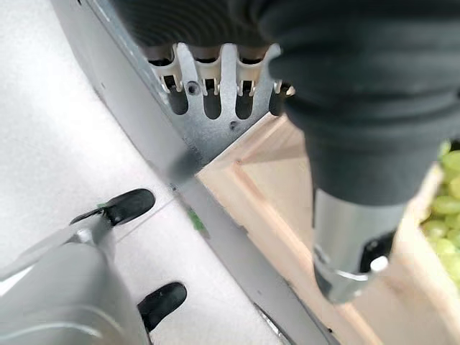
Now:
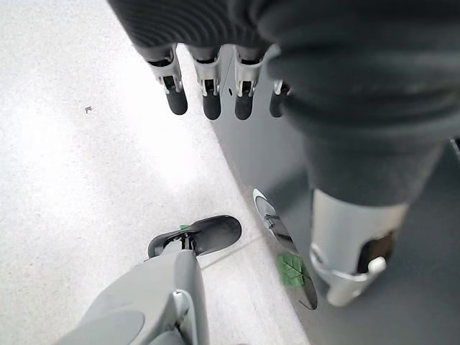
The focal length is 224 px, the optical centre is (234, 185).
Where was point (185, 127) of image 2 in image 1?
[80, 114]
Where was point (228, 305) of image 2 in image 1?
[155, 257]
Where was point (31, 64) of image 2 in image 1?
out of view
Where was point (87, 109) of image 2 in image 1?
out of view
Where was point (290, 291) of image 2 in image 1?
[203, 235]
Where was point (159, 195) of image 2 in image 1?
[69, 182]
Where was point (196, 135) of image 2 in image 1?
[94, 120]
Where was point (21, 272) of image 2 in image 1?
out of view
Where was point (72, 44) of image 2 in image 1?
out of view
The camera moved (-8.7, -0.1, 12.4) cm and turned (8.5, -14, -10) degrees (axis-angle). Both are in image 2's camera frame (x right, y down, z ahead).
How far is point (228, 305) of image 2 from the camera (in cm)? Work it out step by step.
Same point in image 1: (155, 257)
Lens distortion: small
With the camera's turn undone = (155, 257) rotated by (-8.5, 14, 10) degrees = (196, 280)
Parallax in x = 196 − 228 = -32 px
Pixels from centre = 196 − 234 = -38 px
Depth = (focal length × move right − pixels from centre × move ahead) ÷ parallax = (224 × (-8.7) − (-38) × 12.4) ÷ (-32) = (-1948.8 − (-471.2)) ÷ (-32) = -1477.6 ÷ (-32) = 46.2 cm
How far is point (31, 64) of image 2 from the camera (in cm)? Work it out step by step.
Same point in image 1: out of view, so can't triangulate
Estimated depth ≈ 48.2 cm
